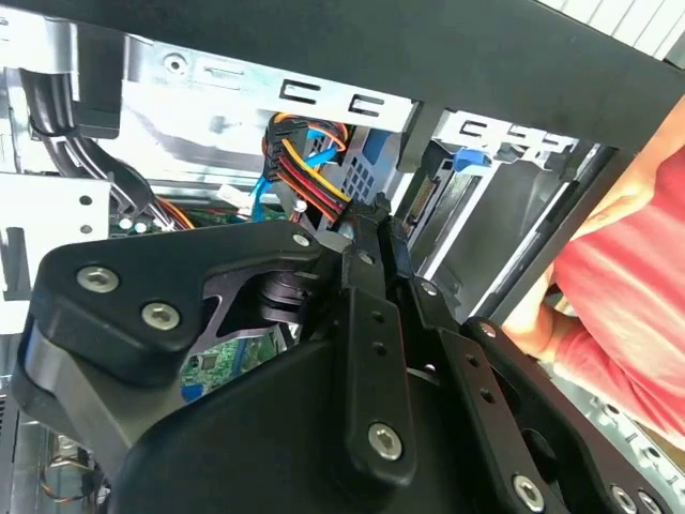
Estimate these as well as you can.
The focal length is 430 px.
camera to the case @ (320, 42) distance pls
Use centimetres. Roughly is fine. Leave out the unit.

11

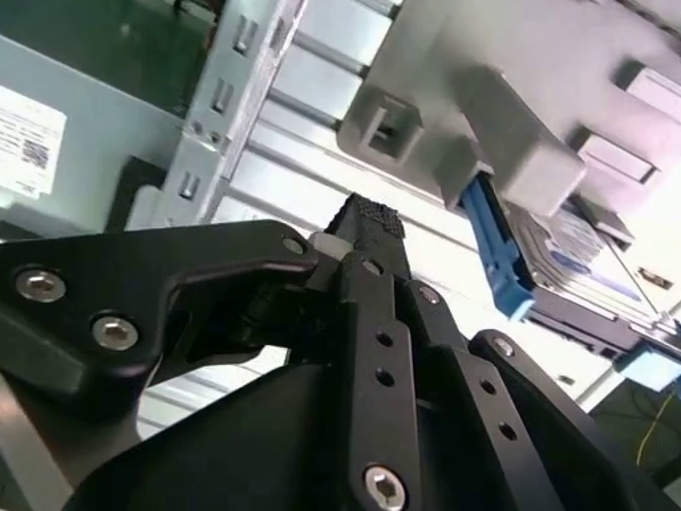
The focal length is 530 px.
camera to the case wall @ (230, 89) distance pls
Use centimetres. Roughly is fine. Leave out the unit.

18

